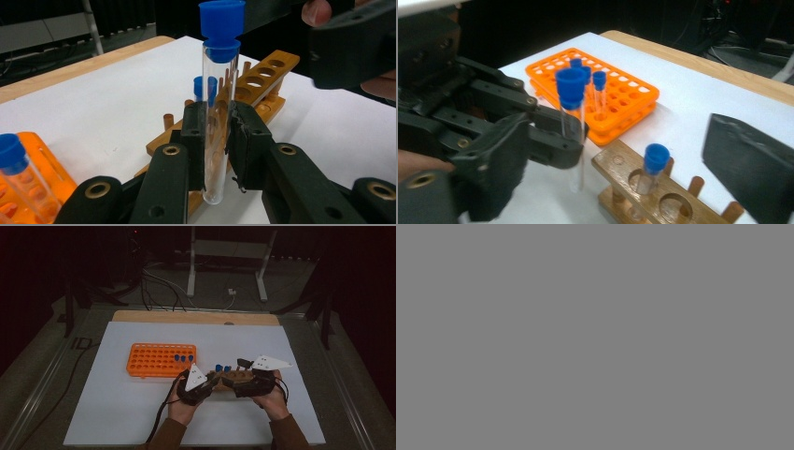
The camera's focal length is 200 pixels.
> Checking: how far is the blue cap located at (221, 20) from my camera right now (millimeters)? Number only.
57
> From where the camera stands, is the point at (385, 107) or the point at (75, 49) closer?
point at (385, 107)
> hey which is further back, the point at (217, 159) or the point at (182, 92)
point at (182, 92)
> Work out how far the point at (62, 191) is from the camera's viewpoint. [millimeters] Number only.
155
